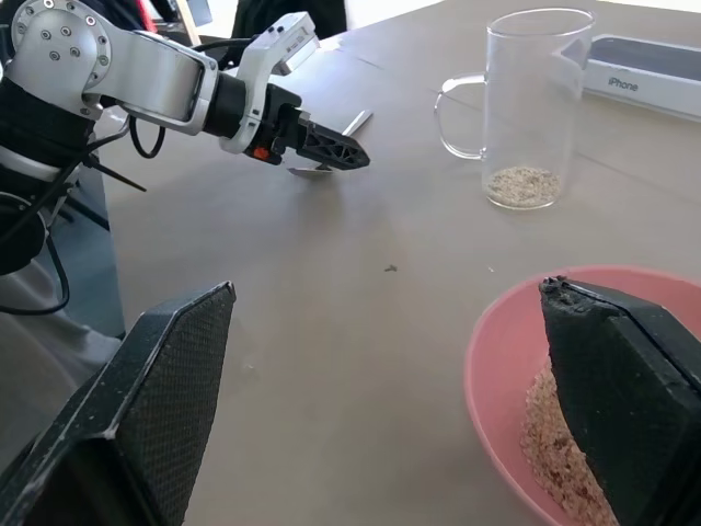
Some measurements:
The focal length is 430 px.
<question>How far away from the viewer does pixel <424, 279> sit?</question>
<answer>11.7 inches</answer>
<question>Let me know whether the white box at pixel <635, 69> is farther from the camera than 7 inches. (Y/N)</question>
<answer>Y</answer>
<question>Pixel <625, 311> and pixel <631, 44>: which one is nearer to the camera?</question>
<answer>pixel <625, 311></answer>
<question>How far do you reckon pixel <259, 510> is from the white box at pixel <635, 69>?</question>
<answer>19.0 inches</answer>
<question>Which one is closer up, pixel <554, 345> or pixel <259, 510>?</question>
<answer>pixel <554, 345></answer>
<question>Give me the depth of pixel <146, 297>.</question>
<answer>13.1 inches</answer>
<question>How far is pixel <352, 230> from where the picture was taken?</question>
<answer>13.8 inches</answer>
